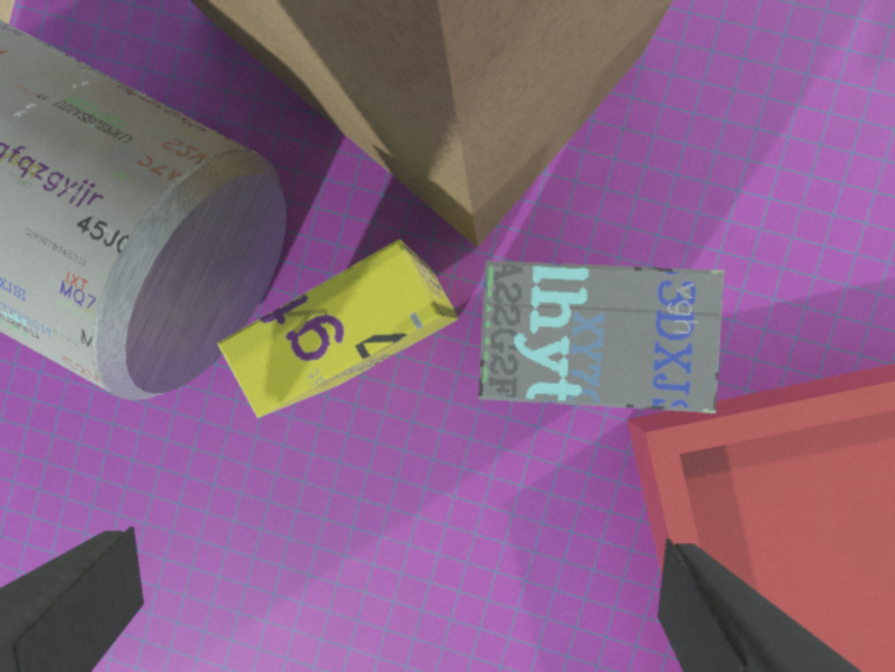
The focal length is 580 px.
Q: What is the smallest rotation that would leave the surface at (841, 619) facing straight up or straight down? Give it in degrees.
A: around 0°
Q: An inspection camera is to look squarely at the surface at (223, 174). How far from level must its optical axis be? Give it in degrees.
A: around 24°
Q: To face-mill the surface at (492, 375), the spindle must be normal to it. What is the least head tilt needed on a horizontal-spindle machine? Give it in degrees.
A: around 90°
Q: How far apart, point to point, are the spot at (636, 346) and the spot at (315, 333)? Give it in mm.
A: around 65 mm
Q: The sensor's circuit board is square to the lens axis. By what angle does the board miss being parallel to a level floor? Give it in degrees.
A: around 4°
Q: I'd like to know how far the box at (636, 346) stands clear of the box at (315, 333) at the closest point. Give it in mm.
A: around 9 mm
